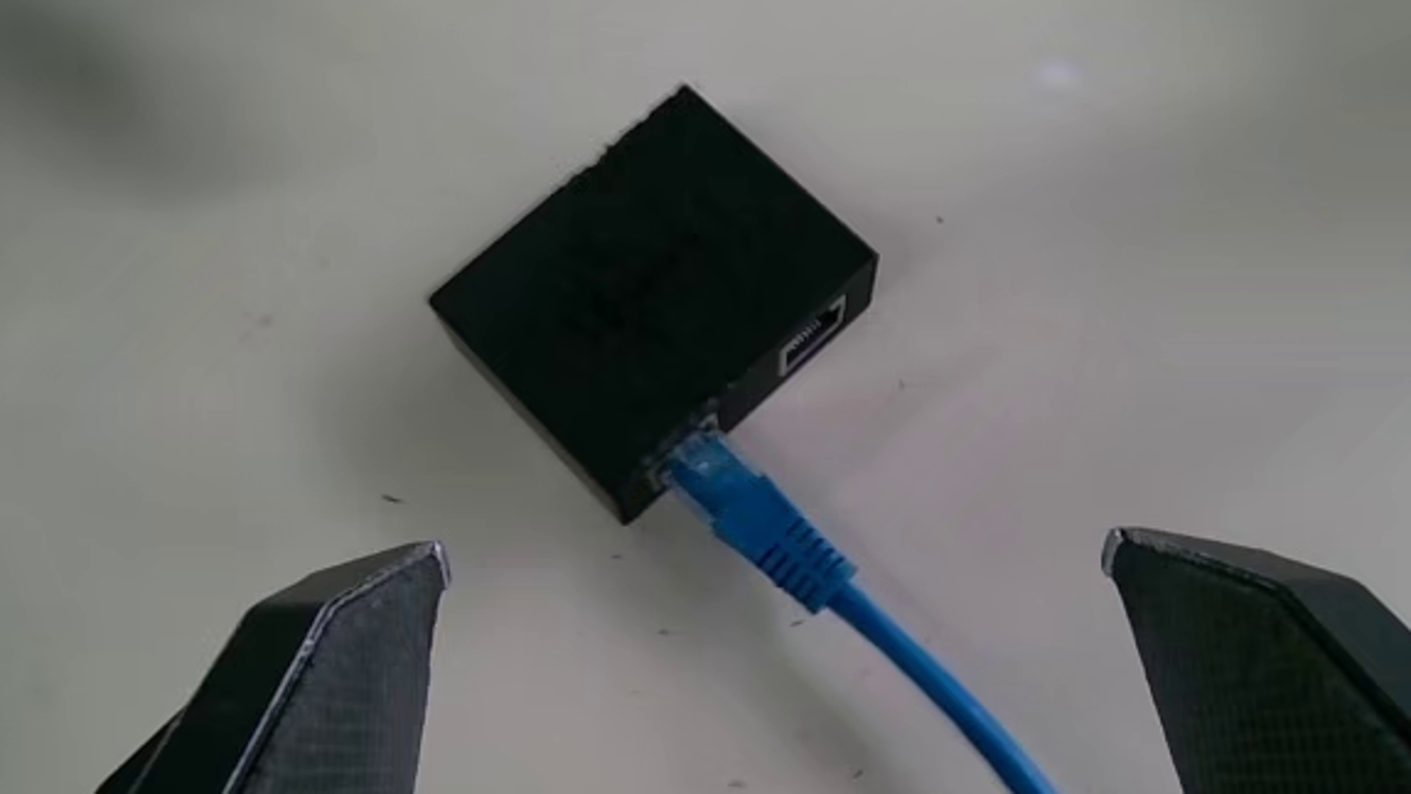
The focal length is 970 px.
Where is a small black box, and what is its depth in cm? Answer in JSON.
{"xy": [677, 276], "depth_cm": 15.4}
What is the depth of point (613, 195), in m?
0.159
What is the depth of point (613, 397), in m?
0.150
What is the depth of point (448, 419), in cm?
16.8
